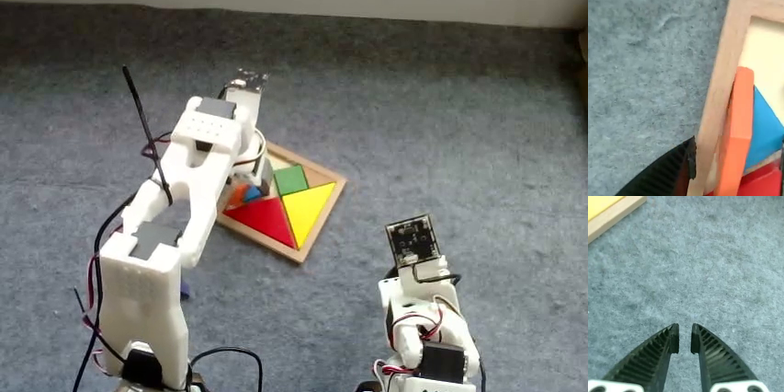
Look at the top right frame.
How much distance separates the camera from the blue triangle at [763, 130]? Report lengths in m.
roughly 0.12 m
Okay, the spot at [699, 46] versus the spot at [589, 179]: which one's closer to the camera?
the spot at [699, 46]
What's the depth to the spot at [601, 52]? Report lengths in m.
roughly 0.13 m
